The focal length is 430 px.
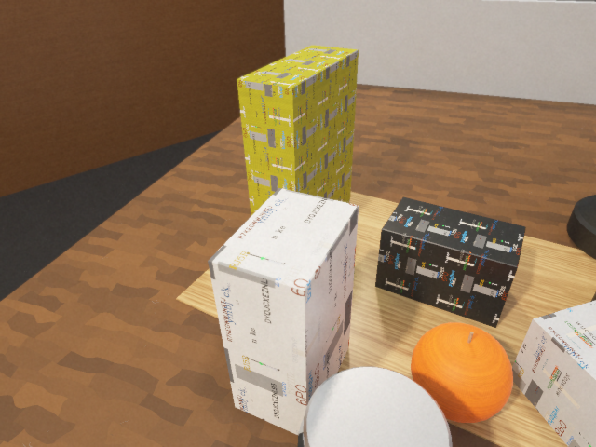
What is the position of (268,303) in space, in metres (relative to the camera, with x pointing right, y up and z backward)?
(-0.018, -0.048, -0.259)

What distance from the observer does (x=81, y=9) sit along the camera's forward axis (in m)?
2.217

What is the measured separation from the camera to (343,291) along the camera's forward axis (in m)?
0.326

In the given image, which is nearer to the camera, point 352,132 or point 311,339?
point 311,339

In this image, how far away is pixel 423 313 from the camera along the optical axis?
0.434 meters

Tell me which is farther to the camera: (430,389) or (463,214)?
(463,214)

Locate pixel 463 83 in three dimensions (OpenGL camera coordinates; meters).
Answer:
(0.382, 0.323, -0.981)

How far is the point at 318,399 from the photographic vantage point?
9.81 inches

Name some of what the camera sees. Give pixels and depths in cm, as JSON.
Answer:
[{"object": "box", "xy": [286, 302], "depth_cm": 25.1}]

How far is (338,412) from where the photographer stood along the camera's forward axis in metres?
0.243

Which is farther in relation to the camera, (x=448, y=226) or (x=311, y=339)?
(x=448, y=226)

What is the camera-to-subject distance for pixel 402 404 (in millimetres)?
246

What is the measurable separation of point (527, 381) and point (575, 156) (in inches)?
20.38

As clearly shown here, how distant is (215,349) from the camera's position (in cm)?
40.4

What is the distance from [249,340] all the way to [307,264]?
7.6 centimetres

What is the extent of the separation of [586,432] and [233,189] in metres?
0.504

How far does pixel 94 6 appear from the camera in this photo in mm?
2248

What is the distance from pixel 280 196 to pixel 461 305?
226mm
